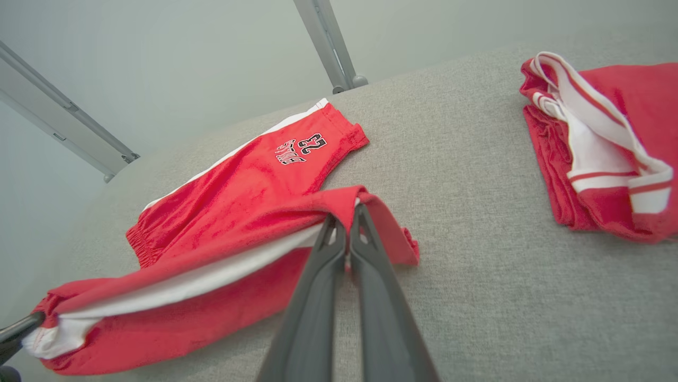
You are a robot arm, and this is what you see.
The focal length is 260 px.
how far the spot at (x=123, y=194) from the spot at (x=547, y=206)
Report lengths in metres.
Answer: 0.649 metres.
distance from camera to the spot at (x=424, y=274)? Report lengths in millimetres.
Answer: 187 millimetres.
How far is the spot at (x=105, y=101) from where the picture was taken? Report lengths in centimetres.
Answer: 94.1 centimetres.
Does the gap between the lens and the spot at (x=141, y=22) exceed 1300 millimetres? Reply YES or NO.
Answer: NO.
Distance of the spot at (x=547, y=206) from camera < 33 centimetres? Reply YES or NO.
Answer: YES.
